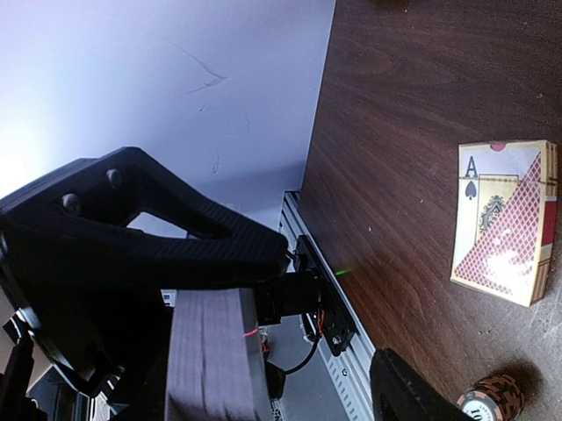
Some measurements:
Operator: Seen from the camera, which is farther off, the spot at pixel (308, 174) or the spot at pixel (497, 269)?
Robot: The spot at pixel (308, 174)
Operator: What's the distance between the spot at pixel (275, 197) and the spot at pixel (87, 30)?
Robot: 18.1 inches
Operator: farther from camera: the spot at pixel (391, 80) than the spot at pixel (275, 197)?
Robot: Nope
